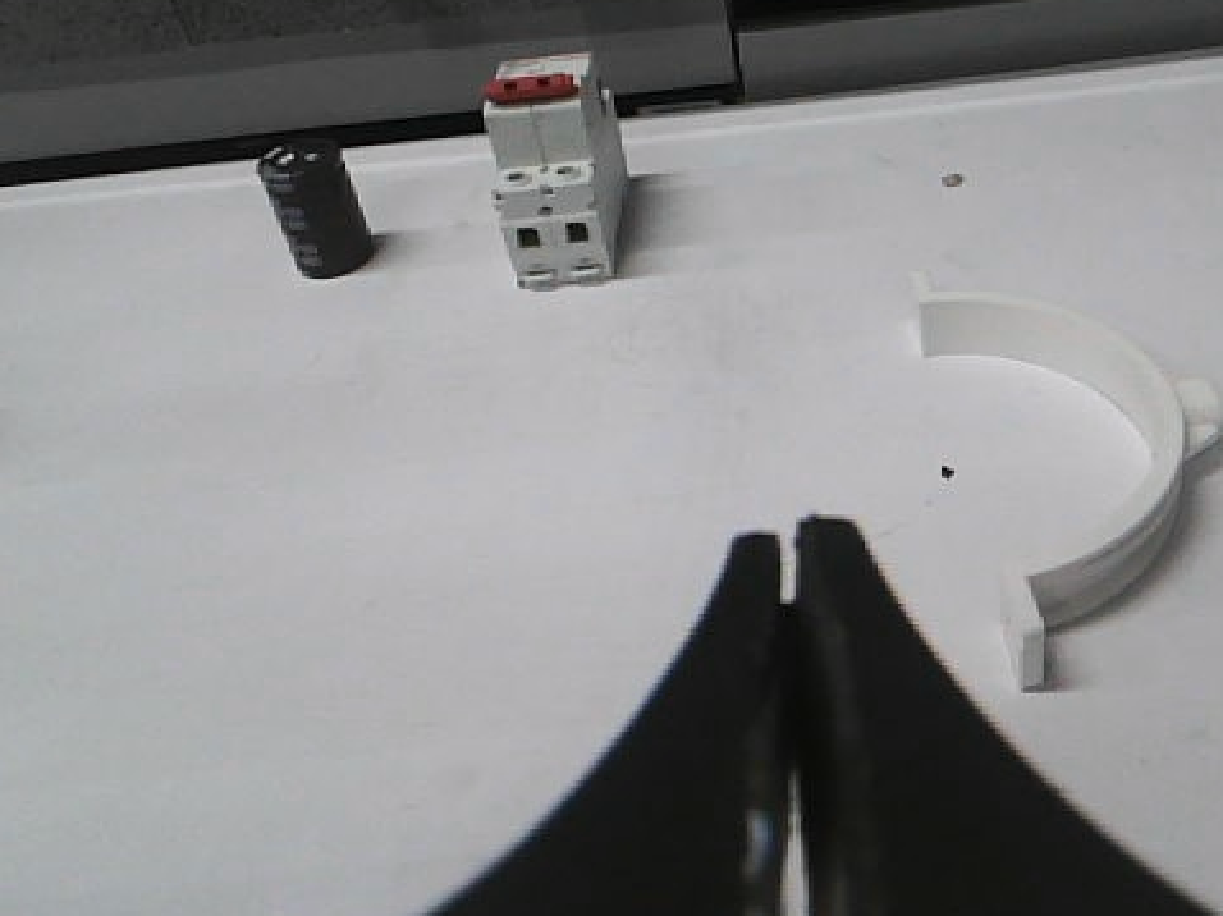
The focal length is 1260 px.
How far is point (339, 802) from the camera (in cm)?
29.1
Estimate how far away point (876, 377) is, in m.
0.399
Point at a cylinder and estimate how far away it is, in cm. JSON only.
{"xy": [303, 175], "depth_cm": 46.2}
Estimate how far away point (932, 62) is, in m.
0.574
